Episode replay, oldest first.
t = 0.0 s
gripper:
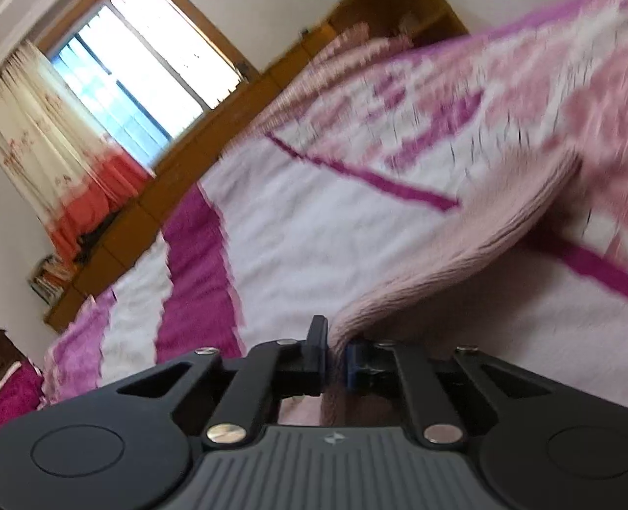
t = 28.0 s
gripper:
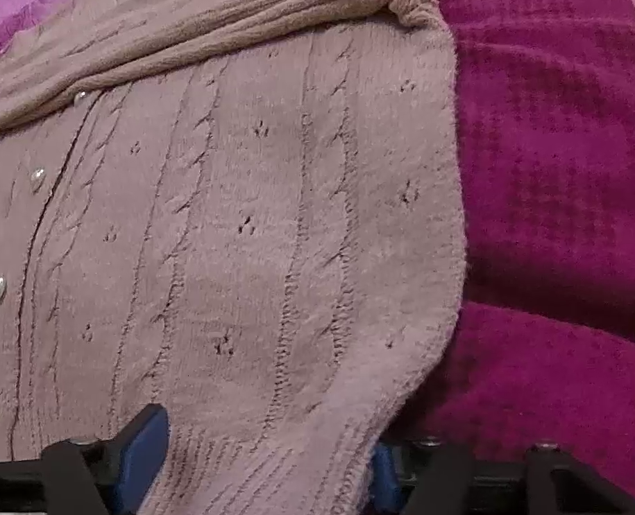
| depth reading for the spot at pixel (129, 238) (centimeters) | 22.1 |
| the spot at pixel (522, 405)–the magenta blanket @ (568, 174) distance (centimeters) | 8.6 |
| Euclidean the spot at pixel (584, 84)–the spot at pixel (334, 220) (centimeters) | 11.8 |
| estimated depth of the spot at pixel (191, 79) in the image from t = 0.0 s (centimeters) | 252.7 |
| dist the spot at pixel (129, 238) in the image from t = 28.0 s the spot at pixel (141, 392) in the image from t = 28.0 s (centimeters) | 7.3 |
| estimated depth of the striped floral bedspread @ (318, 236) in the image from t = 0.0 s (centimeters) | 35.3 |
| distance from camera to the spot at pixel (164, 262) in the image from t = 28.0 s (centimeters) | 20.7 |
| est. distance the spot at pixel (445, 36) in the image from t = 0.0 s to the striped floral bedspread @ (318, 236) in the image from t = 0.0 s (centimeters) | 176.4 |
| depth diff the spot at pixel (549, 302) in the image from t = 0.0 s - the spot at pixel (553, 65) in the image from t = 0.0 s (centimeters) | -5.0 |
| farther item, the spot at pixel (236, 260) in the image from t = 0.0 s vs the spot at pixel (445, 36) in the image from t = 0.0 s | spot at pixel (445, 36) in the image from t = 0.0 s |
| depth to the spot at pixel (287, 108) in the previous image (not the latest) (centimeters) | 83.0 |
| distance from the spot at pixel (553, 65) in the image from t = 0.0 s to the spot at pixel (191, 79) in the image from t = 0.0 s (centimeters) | 287.9 |
